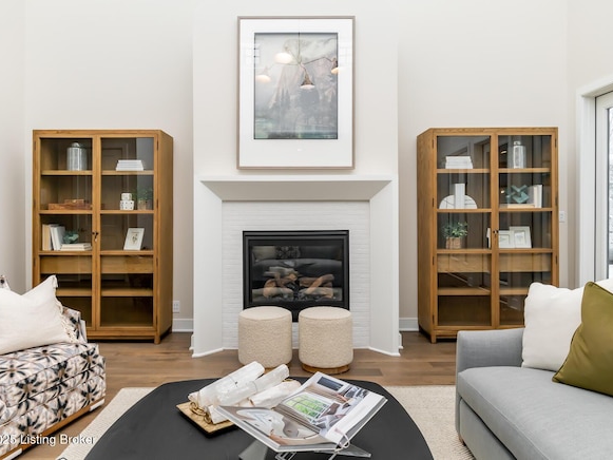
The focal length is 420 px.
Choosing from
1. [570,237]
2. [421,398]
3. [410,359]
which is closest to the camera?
[421,398]

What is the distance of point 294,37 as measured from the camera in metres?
3.45

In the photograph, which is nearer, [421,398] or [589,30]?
[421,398]

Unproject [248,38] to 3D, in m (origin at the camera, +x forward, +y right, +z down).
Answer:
(3.43, -0.47, -1.57)

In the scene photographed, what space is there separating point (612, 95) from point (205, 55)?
3403mm

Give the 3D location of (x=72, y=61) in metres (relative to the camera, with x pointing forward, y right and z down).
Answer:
(4.05, -2.25, -1.62)

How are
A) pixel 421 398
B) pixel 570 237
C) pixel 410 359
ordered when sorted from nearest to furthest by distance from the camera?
pixel 421 398, pixel 410 359, pixel 570 237

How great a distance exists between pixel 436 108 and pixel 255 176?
1.96 m

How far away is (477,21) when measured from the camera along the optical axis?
403 centimetres

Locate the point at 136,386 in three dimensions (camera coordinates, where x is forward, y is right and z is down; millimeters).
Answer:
(2772, -1118, 1032)

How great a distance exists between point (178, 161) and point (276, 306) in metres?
1.73

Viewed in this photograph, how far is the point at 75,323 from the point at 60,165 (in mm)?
1916

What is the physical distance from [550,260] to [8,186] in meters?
4.89

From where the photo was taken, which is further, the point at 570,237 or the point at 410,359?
the point at 570,237

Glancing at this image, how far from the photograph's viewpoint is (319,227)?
367 centimetres

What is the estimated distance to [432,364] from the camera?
318 centimetres

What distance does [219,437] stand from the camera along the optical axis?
1412 mm

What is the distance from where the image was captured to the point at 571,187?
12.9 ft

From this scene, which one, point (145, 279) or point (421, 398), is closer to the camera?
point (421, 398)

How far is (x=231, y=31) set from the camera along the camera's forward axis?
3.44 metres

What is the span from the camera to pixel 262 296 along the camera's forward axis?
3.64 m

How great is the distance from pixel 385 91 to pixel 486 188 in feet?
4.15

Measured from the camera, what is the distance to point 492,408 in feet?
5.37
